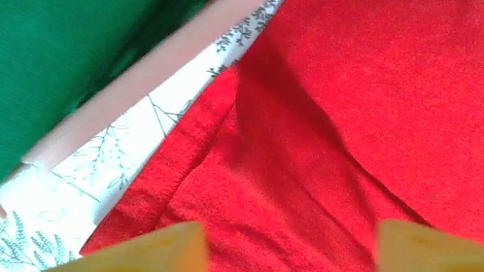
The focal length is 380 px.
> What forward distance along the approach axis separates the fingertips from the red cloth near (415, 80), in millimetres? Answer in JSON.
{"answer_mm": 99}
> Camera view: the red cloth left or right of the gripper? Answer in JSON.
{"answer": "right"}
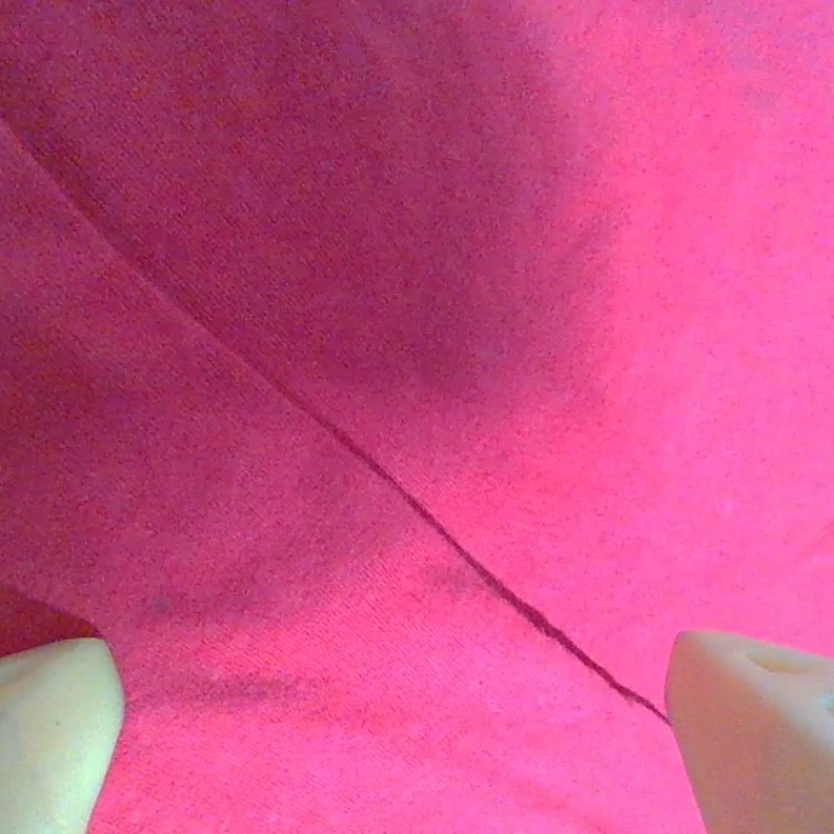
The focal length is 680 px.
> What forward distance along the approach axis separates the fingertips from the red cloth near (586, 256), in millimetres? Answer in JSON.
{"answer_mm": 69}
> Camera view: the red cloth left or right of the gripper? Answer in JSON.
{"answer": "right"}
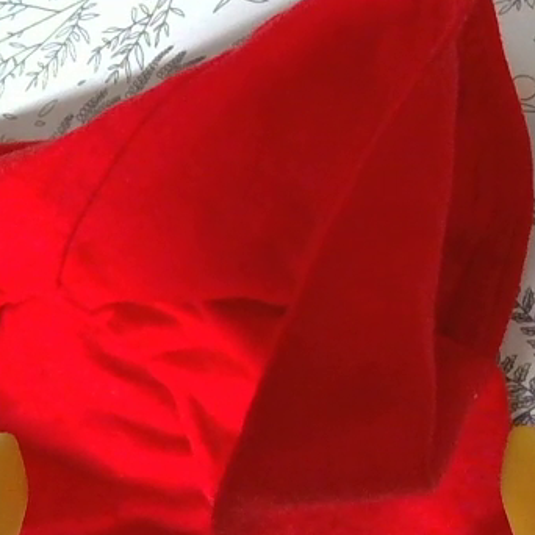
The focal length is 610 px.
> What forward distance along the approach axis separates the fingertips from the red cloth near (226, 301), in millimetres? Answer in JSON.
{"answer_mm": 70}
